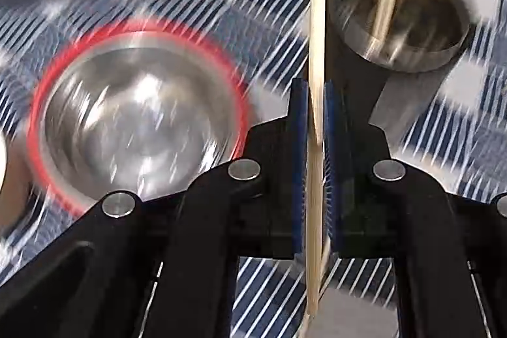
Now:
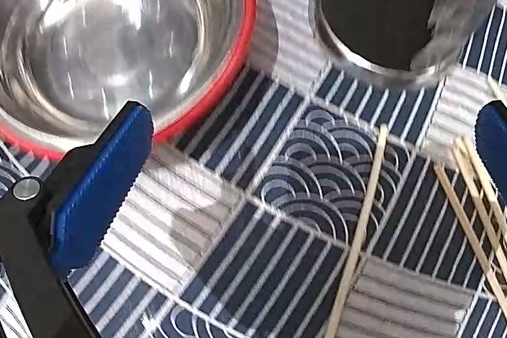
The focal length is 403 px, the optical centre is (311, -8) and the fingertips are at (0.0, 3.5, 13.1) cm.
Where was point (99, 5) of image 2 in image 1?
[127, 109]
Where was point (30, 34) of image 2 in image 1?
[77, 129]
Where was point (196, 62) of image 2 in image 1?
[205, 156]
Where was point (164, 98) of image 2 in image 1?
[183, 179]
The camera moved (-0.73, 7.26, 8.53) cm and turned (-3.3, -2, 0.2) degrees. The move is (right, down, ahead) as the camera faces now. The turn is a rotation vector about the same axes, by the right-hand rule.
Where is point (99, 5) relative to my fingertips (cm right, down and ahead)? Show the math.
In image 1: (127, 109)
Lens distortion: too large to triangulate
Depth by eye: about 23.9 cm
Right of the camera: about -14.0 cm
Down from the camera: about 0.9 cm
Offset = (right, down, depth) - fingertips = (-14.0, 0.9, 23.9) - (0.0, 3.5, 13.1) = (-14.0, -2.6, 10.8) cm
Is that point where the fingertips would close? no
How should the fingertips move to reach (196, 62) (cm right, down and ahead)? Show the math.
In image 1: (205, 156)
Lens distortion: too large to triangulate
Depth by eye: about 21.5 cm
Right of the camera: about -6.4 cm
Down from the camera: about 3.9 cm
Offset = (right, down, depth) - fingertips = (-6.4, 3.9, 21.5) - (0.0, 3.5, 13.1) = (-6.4, 0.4, 8.4) cm
Is that point where the fingertips would close? no
